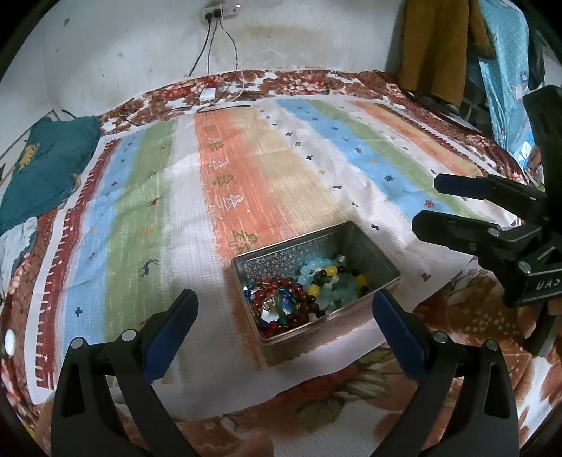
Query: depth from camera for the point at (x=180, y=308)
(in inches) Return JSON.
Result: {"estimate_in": 3.4}
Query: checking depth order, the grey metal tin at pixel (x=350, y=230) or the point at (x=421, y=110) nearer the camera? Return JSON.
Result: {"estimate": "grey metal tin at pixel (x=350, y=230)"}
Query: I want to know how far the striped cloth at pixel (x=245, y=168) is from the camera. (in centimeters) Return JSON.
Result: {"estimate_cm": 41.0}
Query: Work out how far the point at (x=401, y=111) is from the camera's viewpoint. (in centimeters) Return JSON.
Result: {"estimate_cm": 83.9}
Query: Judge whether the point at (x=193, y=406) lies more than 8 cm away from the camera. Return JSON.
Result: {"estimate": true}
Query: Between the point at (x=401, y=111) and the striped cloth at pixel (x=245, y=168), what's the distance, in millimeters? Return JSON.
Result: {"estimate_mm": 921}
